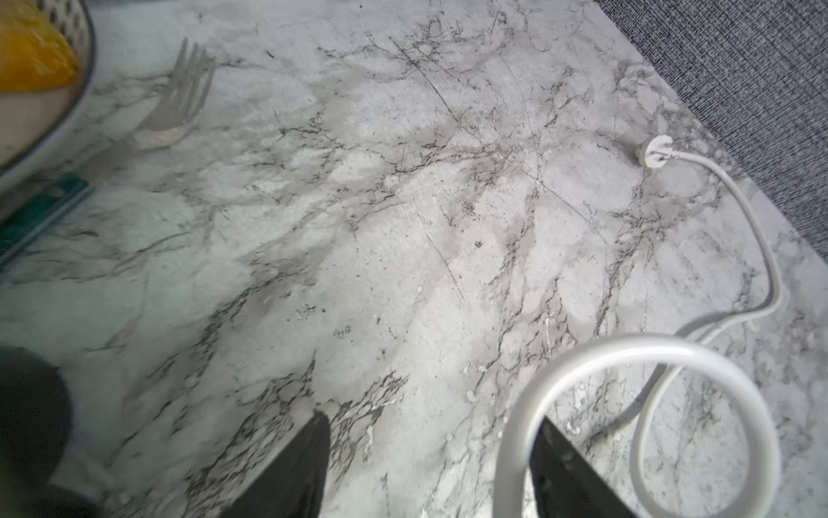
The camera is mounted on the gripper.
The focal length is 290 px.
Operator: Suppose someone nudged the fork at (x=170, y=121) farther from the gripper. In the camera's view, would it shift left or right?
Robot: Left
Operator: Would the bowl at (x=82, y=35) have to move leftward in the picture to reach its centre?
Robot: No
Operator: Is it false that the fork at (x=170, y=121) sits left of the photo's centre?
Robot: No
